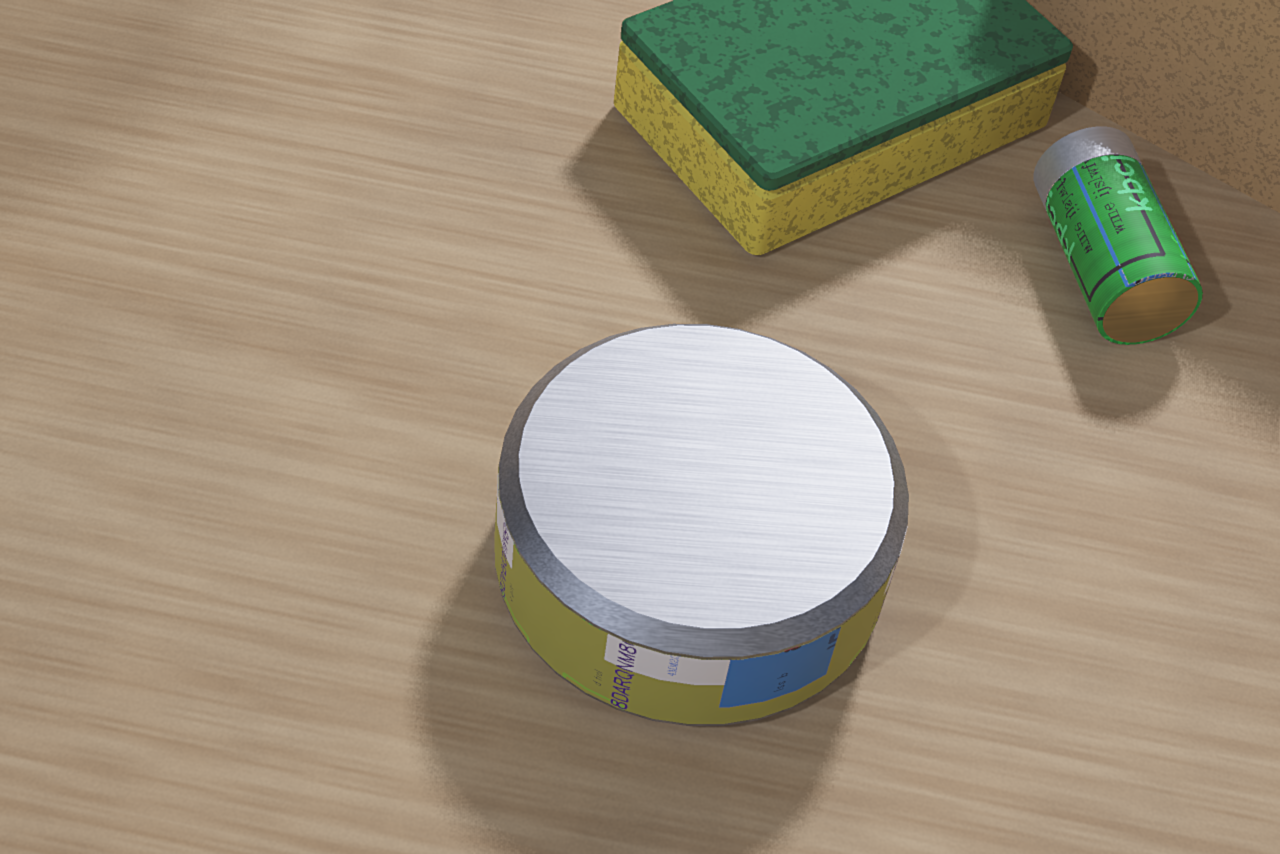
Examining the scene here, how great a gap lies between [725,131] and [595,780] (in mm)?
164

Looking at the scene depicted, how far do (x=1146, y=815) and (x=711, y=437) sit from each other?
118mm

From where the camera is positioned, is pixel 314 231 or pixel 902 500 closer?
pixel 902 500

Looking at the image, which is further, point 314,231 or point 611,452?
point 314,231

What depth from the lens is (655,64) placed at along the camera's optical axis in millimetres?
490

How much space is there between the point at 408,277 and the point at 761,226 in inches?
3.39

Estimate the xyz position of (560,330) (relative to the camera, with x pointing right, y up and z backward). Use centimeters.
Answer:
(-1.9, 2.3, -47.1)

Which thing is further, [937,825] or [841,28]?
[841,28]

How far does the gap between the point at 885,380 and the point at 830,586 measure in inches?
3.66

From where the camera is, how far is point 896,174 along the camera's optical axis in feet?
1.64

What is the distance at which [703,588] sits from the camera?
1.271 ft

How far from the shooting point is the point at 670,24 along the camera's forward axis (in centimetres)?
49.7

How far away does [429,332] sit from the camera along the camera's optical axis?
0.47m

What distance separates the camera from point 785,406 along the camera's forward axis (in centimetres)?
41.7

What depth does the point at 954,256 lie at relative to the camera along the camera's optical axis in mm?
497

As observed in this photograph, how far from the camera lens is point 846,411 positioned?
1.371 feet

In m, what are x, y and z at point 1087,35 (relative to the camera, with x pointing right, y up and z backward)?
(0.118, 0.103, -0.521)
